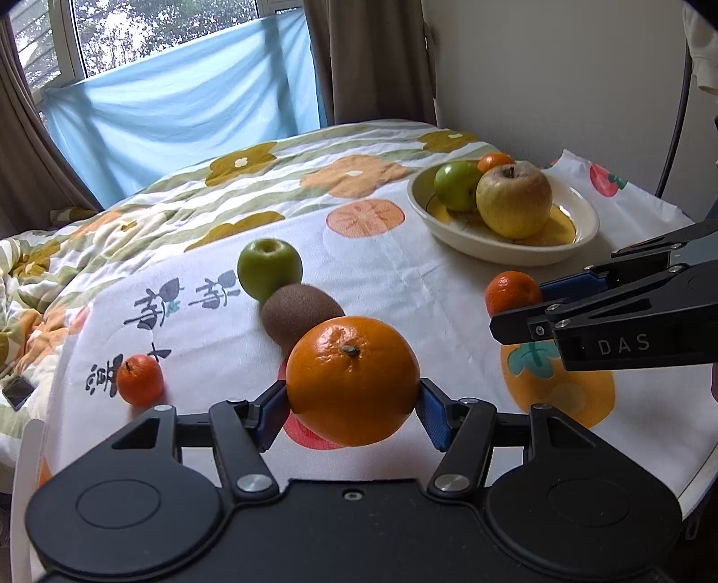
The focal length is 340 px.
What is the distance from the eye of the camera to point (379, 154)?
0.956 m

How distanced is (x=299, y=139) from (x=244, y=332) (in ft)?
3.541

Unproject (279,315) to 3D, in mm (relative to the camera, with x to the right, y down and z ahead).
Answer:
(-49, 2, 218)

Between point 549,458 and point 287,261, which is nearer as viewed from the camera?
point 549,458

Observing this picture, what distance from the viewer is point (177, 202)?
3.136 ft

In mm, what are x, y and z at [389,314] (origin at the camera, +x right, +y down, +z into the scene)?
(27, 2, 249)

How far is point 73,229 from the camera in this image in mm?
927

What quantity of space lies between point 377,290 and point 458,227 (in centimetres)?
11.3

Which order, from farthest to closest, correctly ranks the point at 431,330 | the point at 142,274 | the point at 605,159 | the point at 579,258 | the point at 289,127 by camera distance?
the point at 289,127, the point at 605,159, the point at 142,274, the point at 579,258, the point at 431,330

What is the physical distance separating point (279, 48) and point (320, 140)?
0.624m

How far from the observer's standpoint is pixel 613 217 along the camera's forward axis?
1.026 ft

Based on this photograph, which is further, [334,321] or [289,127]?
[289,127]

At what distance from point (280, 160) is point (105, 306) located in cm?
87.3

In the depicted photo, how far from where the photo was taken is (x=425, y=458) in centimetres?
16.9

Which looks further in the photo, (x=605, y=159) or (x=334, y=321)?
(x=605, y=159)

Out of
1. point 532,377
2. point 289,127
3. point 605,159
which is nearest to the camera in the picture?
point 532,377

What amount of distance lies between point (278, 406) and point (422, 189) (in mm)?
287

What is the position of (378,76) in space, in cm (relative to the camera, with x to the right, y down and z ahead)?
(11.4, -106.3, 123.3)

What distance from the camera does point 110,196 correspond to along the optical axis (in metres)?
1.261

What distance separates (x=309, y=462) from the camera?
17.6 centimetres

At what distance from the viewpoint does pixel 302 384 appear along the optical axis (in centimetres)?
12.8

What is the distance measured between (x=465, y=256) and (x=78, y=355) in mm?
393

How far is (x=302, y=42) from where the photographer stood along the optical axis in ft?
3.780
